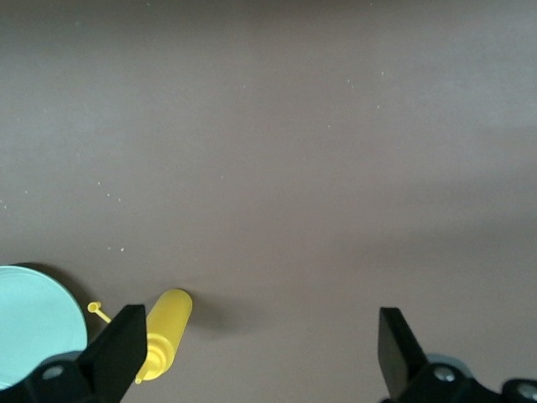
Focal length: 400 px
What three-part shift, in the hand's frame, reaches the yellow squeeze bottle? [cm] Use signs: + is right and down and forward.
[-13.2, +14.7, +28.7]

